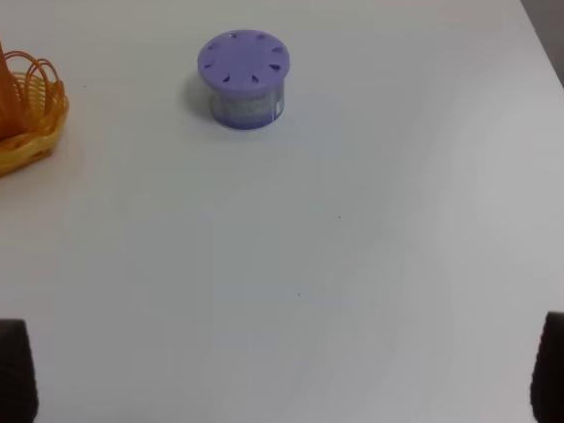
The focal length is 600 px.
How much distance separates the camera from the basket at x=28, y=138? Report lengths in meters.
0.475
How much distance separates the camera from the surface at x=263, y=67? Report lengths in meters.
0.497
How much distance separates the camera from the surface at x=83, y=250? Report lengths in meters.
0.449
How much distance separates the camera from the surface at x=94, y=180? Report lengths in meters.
0.492
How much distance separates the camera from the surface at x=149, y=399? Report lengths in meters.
0.380
